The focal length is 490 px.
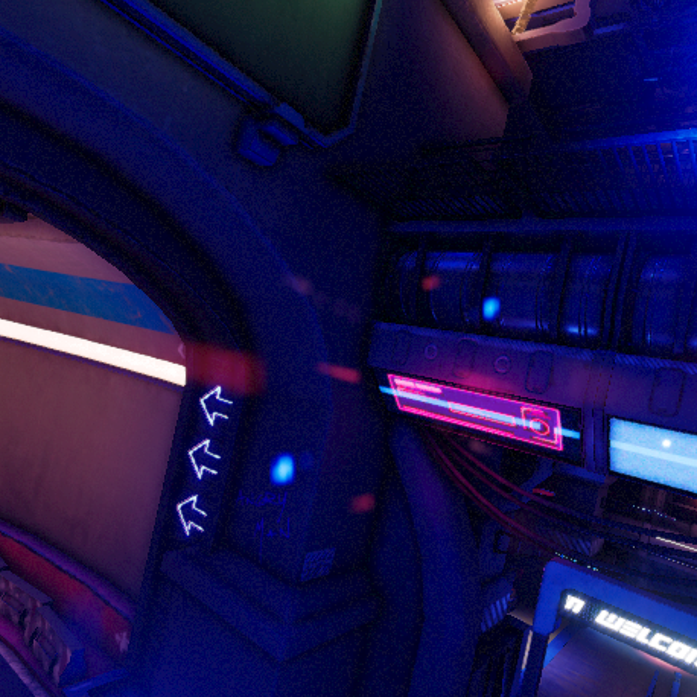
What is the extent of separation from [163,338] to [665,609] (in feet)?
44.4

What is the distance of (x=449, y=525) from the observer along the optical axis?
34.9 ft

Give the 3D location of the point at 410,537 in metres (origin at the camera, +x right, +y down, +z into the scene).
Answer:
(1.50, 4.56, 11.29)

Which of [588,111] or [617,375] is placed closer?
[617,375]

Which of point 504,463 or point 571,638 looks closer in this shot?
point 504,463

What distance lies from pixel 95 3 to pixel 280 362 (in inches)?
259

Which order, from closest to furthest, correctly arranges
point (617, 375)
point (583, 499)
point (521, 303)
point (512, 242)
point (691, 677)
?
1. point (617, 375)
2. point (521, 303)
3. point (512, 242)
4. point (691, 677)
5. point (583, 499)

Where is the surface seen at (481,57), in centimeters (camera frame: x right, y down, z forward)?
(345, -737, 1256)

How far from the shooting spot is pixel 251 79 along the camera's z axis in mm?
7085

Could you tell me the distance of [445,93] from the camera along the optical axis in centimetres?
1173

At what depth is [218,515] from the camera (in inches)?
460

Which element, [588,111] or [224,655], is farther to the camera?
[588,111]

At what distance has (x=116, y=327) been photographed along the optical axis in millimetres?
16222

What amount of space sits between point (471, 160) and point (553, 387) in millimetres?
3864

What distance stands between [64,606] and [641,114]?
29.0 meters

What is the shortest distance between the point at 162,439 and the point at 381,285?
28.2 feet

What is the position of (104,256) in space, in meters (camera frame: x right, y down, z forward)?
(-5.26, -1.96, 11.49)

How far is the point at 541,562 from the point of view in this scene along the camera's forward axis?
72.3 ft

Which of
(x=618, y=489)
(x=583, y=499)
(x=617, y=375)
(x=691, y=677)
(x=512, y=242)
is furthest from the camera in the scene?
(x=618, y=489)

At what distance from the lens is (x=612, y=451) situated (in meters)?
7.73

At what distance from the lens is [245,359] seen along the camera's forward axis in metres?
11.7

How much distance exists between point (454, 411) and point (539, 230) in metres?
3.85

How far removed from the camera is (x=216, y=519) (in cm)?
1168
